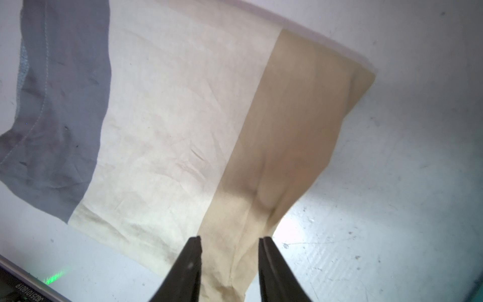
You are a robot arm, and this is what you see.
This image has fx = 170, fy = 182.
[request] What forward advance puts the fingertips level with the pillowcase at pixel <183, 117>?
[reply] ~3.0 in
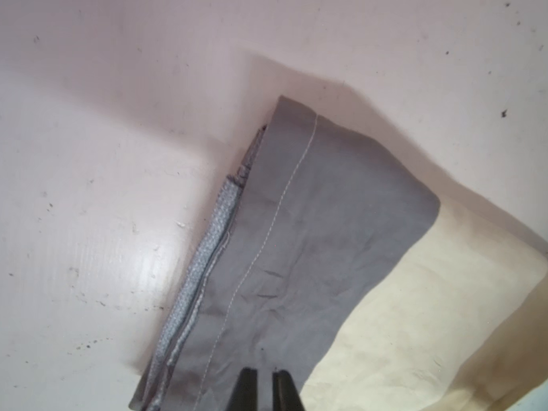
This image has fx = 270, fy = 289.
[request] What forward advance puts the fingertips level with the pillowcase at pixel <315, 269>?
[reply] ~2.7 in
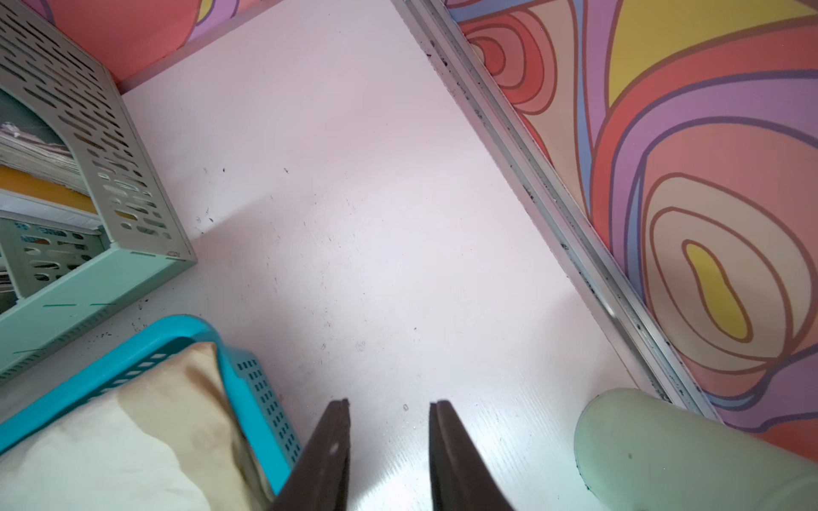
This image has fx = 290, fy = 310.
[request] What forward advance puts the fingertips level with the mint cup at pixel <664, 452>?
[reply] ~2.5 in
